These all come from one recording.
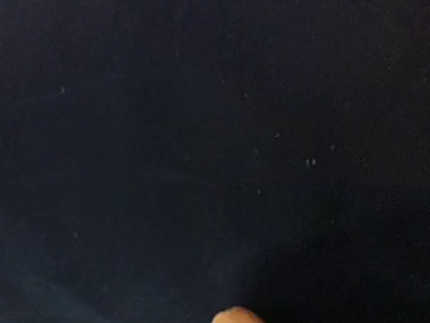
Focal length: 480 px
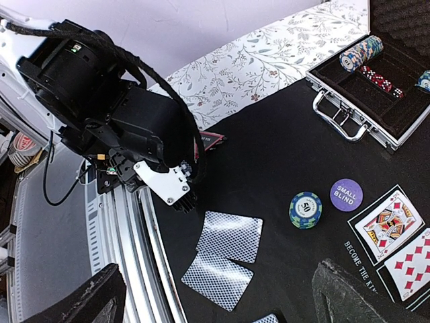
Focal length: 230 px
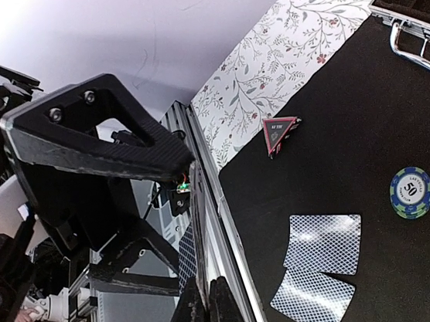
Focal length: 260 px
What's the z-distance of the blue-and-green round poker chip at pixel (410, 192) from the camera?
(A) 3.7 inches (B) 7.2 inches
B
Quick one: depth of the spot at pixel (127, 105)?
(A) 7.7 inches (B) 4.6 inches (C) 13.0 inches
B
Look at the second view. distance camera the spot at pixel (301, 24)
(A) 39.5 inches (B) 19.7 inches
B
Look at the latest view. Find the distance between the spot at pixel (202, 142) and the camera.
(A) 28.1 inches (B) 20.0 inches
B
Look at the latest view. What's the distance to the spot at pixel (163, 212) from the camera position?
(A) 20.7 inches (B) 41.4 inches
A
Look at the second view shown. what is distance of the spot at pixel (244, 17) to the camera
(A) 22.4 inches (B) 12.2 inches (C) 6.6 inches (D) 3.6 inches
A
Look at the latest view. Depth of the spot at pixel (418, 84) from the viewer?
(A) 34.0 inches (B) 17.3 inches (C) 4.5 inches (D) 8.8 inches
D
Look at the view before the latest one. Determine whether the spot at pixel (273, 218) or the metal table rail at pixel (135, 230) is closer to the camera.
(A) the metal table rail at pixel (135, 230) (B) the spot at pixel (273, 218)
B
